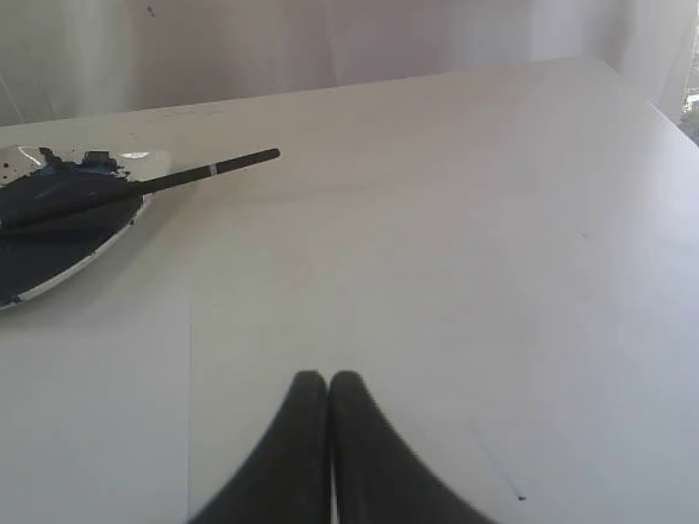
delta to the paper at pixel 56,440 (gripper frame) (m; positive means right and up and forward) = [-0.141, -0.131, +0.168]
